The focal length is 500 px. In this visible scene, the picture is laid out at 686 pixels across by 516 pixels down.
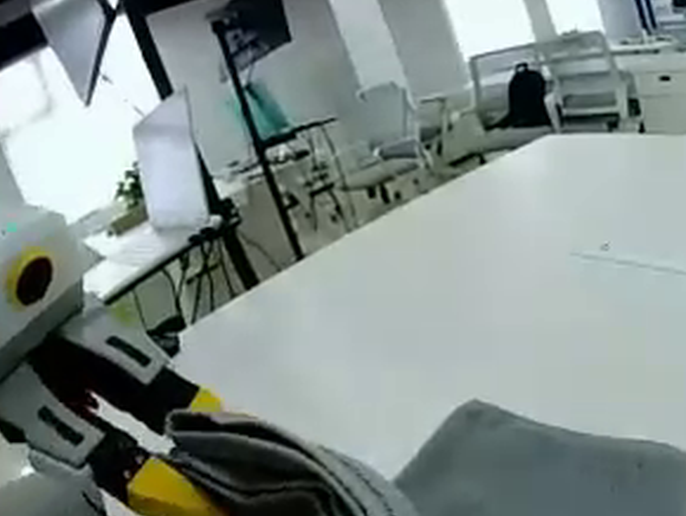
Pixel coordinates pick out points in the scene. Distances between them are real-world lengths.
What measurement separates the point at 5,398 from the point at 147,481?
0.266 feet

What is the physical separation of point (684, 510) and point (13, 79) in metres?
5.303

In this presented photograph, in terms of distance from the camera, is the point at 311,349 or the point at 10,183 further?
the point at 10,183

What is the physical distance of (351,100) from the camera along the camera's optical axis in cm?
520.8

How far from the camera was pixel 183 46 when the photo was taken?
4.513 meters

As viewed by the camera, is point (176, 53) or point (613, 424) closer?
point (613, 424)

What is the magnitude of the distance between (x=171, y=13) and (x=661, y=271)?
515.2 centimetres

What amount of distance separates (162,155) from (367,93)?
10.031ft

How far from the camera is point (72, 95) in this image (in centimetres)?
410.5

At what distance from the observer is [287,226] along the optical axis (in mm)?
2196

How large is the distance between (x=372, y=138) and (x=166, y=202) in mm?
2938

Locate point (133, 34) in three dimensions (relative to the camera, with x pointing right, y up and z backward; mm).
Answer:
(-428, 478, -898)

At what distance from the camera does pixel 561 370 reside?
369 millimetres

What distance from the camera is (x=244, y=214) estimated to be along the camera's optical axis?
7.830 feet

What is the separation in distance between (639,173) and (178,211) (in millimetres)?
842

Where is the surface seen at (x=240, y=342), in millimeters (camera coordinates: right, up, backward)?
(-137, -109, -649)

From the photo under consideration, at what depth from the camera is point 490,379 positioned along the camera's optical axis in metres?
0.393

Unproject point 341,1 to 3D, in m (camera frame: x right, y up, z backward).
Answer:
(-0.040, 2.575, -4.511)

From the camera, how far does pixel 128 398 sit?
228 millimetres

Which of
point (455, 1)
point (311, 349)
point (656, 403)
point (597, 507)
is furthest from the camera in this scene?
point (455, 1)

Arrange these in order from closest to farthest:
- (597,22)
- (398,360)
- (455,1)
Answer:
(398,360) < (455,1) < (597,22)

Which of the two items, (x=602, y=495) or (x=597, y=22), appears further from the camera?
(x=597, y=22)

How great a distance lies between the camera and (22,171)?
3.978 meters
